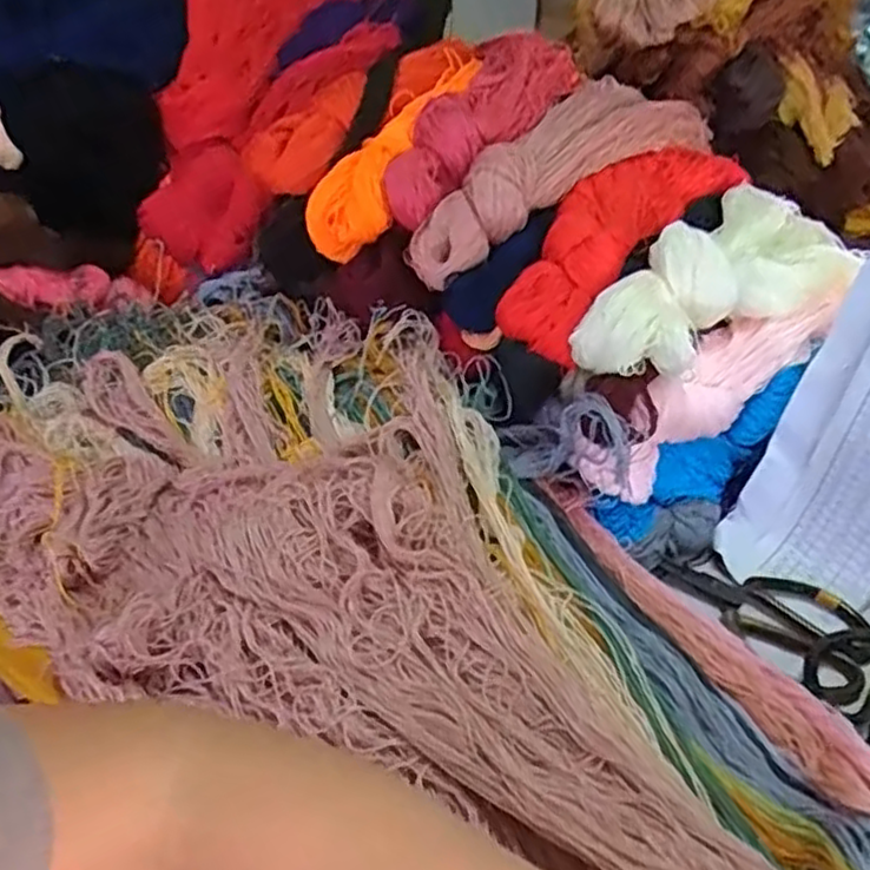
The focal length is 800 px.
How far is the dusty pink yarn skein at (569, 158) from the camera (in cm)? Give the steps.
Edges: (408, 263), (699, 112)
Actual size ≈ 29.7 cm
Size in the image = √((699 − 408)² + (263 − 112)²) = 328 px
Distance from the camera = focal length × actual size / size in the image = 800 × 29.7 / 328 = 72.4 cm
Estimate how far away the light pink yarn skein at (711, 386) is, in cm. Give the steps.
Edges: (602, 492), (838, 295)
Actual size ≈ 23.9 cm
Size in the image = √((838 − 602)² + (492 − 295)²) = 307 px
Distance from the camera = focal length × actual size / size in the image = 800 × 23.9 / 307 = 62.3 cm
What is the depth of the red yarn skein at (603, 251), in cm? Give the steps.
Edges: (694, 150), (511, 339)
Actual size ≈ 22.7 cm
Size in the image = √((694 − 511)² + (339 − 150)²) = 263 px
Distance from the camera = focal length × actual size / size in the image = 800 × 22.7 / 263 = 69.0 cm
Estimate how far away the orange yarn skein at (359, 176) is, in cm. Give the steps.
Edges: (467, 43), (319, 254)
Actual size ≈ 23.7 cm
Size in the image = √((467 − 319)² + (254 − 43)²) = 258 px
Distance from the camera = focal length × actual size / size in the image = 800 × 23.7 / 258 = 73.5 cm
